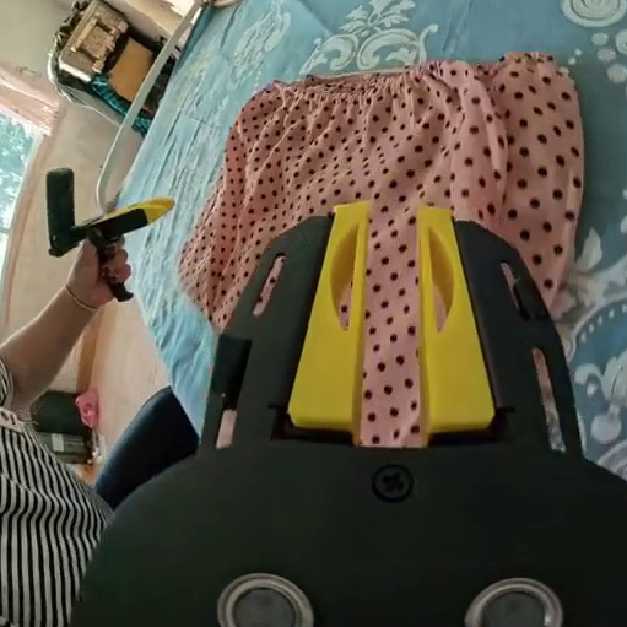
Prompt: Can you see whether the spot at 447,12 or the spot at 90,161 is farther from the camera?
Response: The spot at 90,161.

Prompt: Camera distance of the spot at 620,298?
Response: 7in.

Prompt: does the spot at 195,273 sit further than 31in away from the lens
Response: No.

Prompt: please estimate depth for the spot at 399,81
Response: 13in.

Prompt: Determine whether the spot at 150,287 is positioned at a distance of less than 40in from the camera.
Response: Yes.

